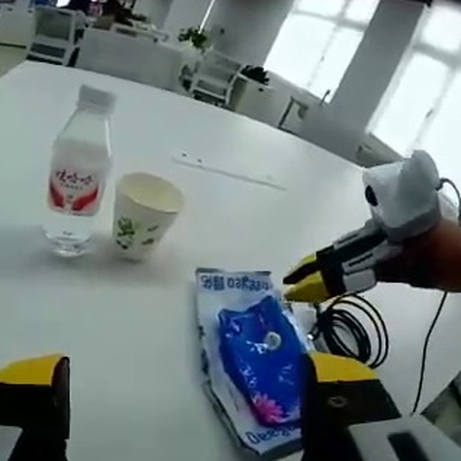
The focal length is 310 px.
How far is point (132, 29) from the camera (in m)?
2.180
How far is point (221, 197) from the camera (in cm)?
53.9
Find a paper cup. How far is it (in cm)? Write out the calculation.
Location: (136, 235)
Edge pixels: (116, 246), (161, 179)
Span in pixels = √((161 - 116)² + (246 - 179)²) = 81 px
True span ≈ 8.9 cm
Distance = focal length · true span / span in pixels = 310 · 8.9 / 81 = 34.1 cm
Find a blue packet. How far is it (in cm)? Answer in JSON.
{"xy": [258, 342], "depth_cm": 28.3}
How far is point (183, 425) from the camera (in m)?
0.210
